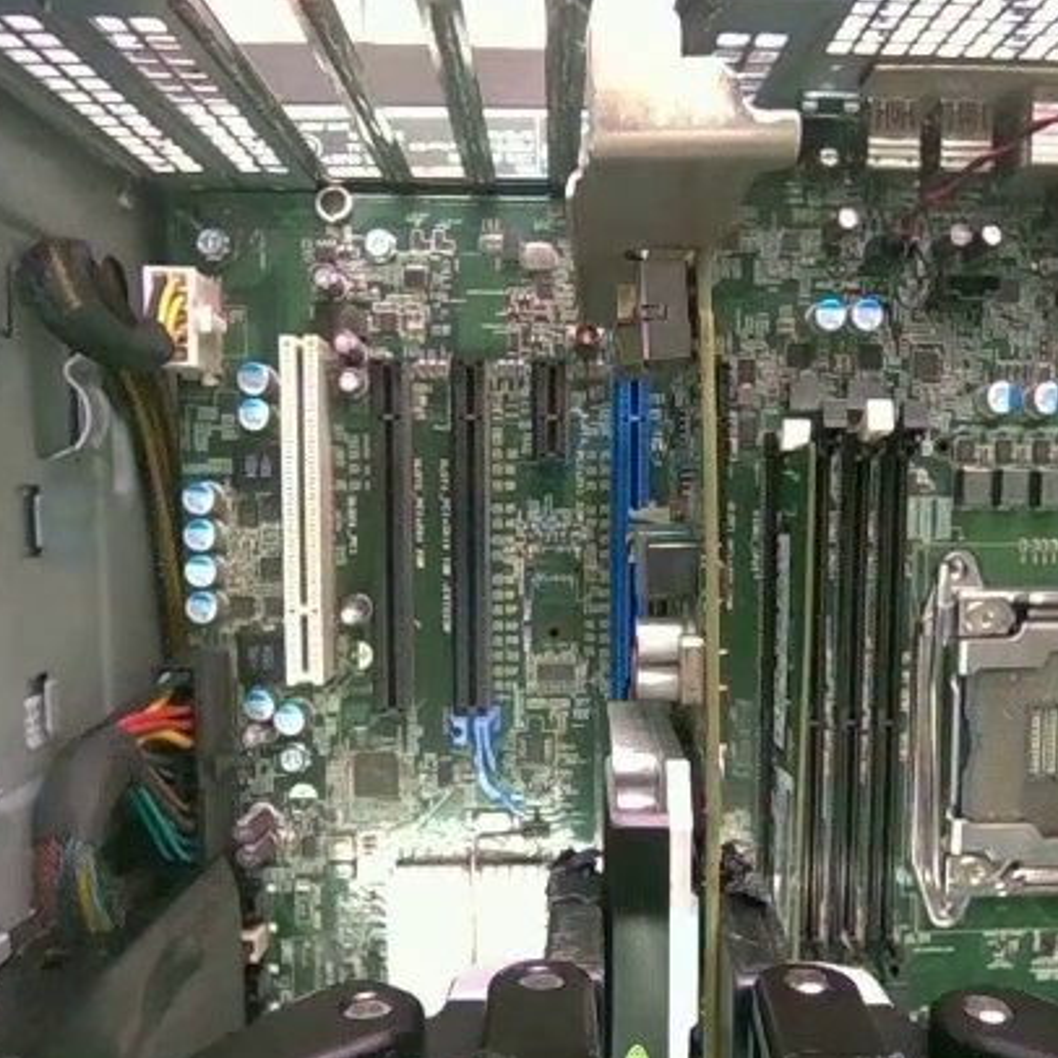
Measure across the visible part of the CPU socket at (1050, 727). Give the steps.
Physical size ~ 8.3 cm
Opposite edges: (1050, 590), (1050, 892)
Size in pixels = 892 - 590 = 302 px
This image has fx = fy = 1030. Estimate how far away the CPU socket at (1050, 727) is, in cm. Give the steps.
Depth = focal length * physical size / size in pixels = 1030 * 8.3 / 302 = 28.3 cm
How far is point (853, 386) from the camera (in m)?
0.27
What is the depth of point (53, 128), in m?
0.21
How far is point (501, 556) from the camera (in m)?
0.27
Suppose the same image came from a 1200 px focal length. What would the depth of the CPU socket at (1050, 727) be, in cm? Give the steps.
Depth = focal length * physical size / size in pixels = 1200 * 8.3 / 302 = 33.0 cm
